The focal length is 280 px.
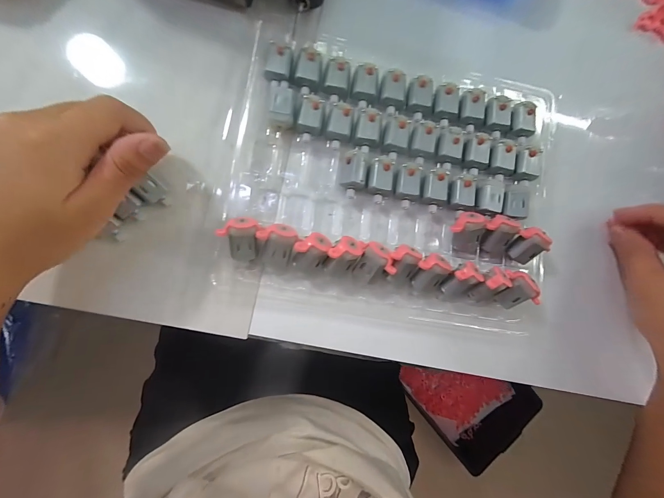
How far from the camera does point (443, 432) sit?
3.288 feet

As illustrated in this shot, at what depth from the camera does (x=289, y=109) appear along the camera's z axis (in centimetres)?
20.7

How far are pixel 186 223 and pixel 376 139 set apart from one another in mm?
155

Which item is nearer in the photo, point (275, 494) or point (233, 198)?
point (233, 198)

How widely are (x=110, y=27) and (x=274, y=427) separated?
1.286 feet

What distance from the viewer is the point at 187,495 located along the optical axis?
0.763 feet

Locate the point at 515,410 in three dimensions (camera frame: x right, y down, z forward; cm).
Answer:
(65.6, 58.0, 101.5)

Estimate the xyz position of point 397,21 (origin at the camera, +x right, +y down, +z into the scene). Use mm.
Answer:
(58, -200, 250)

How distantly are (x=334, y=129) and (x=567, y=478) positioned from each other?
129.5 centimetres

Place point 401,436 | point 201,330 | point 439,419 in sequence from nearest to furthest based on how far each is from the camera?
point 201,330 < point 401,436 < point 439,419

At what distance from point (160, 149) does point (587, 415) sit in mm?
1220

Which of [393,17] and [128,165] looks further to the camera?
[393,17]

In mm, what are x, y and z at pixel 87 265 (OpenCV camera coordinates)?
(-167, 12, 194)

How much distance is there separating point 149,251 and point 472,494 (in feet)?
3.711

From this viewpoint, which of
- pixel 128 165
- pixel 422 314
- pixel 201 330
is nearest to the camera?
pixel 128 165

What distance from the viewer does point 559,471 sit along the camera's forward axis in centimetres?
91.1

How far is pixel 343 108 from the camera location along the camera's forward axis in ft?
0.699

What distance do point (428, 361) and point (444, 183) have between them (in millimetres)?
142

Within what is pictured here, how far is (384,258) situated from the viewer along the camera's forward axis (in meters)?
0.198

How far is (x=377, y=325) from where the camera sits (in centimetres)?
22.4

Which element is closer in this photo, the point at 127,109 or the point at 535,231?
the point at 127,109

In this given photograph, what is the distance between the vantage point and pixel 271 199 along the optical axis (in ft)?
0.713

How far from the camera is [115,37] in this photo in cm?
21.1
